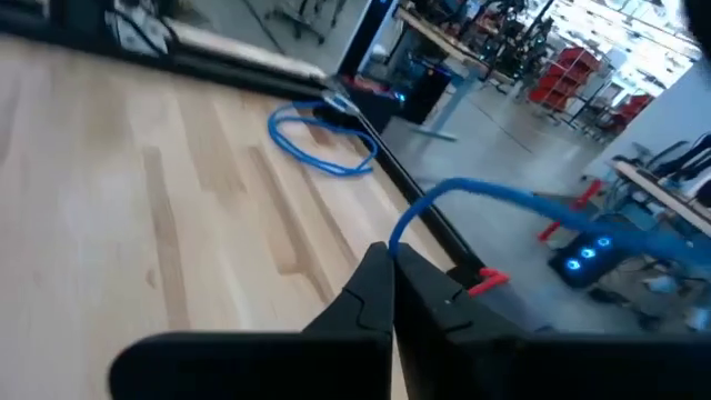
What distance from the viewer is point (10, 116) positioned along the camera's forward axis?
11.11 inches

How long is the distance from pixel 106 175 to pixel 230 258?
12.1 centimetres

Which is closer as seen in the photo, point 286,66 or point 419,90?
point 286,66

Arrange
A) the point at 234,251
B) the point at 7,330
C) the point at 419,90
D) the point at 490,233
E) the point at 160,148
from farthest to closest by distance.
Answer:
1. the point at 419,90
2. the point at 490,233
3. the point at 160,148
4. the point at 234,251
5. the point at 7,330

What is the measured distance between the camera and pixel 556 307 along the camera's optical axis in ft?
6.926

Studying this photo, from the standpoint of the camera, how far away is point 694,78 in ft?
13.982

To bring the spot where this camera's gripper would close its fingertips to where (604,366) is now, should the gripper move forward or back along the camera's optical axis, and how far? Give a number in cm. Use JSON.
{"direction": "back", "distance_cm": 7.5}

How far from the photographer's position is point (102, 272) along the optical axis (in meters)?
0.225

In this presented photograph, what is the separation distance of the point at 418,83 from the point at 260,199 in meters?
3.090

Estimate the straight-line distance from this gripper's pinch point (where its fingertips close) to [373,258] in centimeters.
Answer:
2.2

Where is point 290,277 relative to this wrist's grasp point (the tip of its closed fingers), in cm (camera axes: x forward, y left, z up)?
(18.5, 6.3, -4.8)

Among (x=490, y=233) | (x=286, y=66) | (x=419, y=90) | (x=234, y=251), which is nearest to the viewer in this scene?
(x=234, y=251)

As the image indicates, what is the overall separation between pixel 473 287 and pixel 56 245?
336 millimetres

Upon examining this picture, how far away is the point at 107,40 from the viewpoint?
15.81 inches

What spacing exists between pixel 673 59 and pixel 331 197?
624.3cm

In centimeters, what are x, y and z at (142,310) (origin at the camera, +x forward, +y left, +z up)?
(22.0, 13.1, -7.1)

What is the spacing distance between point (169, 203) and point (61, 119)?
125 mm

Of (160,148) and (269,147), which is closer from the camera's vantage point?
(160,148)

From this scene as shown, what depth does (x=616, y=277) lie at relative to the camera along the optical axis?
106.96 inches

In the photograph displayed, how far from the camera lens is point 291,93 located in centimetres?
55.2

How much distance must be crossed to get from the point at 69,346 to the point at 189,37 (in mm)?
491

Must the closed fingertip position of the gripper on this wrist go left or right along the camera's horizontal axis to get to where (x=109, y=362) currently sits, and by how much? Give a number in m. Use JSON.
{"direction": "left", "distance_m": 0.143}

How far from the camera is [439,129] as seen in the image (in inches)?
138.03

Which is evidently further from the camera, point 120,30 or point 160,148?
point 120,30

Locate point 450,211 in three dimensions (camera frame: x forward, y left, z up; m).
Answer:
(2.373, -0.641, -0.101)

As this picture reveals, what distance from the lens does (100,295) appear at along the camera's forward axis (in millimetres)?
215

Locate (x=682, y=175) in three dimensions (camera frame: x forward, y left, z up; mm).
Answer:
(2499, -2329, 151)
